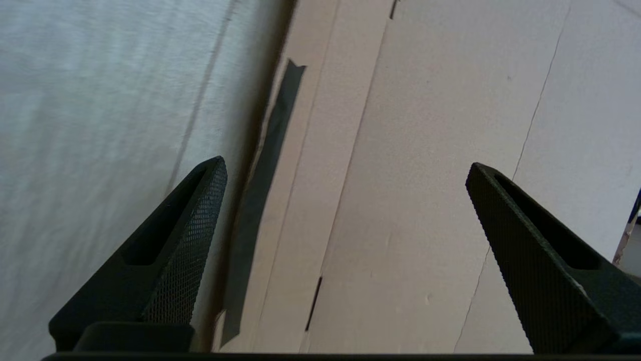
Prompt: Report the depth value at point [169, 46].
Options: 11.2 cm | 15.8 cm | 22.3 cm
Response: 15.8 cm

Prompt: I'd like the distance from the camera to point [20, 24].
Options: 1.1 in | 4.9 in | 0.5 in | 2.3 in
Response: 4.9 in

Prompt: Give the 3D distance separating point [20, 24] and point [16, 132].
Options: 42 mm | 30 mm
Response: 42 mm

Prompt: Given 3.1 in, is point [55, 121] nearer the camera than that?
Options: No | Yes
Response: No

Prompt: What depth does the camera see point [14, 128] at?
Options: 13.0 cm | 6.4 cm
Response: 13.0 cm

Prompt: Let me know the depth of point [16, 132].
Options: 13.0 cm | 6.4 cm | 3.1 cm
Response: 13.0 cm

